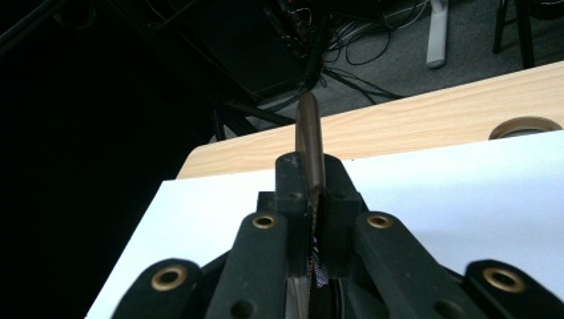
[request] The spot at [448, 297] is less than 30 mm from camera, true? Reply YES or NO.
[reply] NO
[request] Now find how far the spot at [448, 297] is from the spot at [104, 294]. Answer in mm. Leave out the unit.
[reply] 534
[request] Which is closer to the camera if you compare the spot at [204, 60] and the spot at [20, 21]?
[reply] spot at [20, 21]
[request] Depth order question: does the spot at [104, 294] come after the spot at [536, 215] going away from the camera? Reply YES or NO.
[reply] YES
[request] What depth does the camera see the spot at [550, 222] at in mm? Leave out the unit.
[reply] 187
[request] Camera distance of the spot at [201, 61] in mm? Leave out the unit.
[reply] 1372
[request] How far is the spot at [201, 61] away from the spot at [20, 21] in mm? Leave out the unit.
[reply] 641
